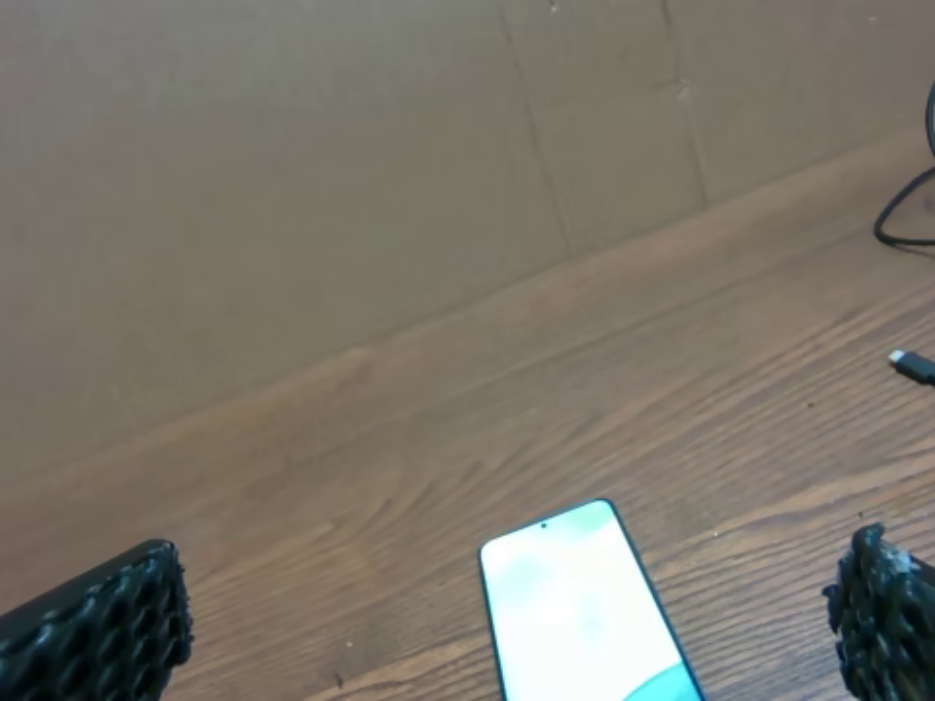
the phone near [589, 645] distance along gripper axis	11 centimeters
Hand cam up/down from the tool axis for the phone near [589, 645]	Down
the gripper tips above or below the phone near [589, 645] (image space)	Above
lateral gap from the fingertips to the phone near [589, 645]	Right 4 centimeters
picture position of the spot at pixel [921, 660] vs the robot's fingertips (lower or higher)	Lower
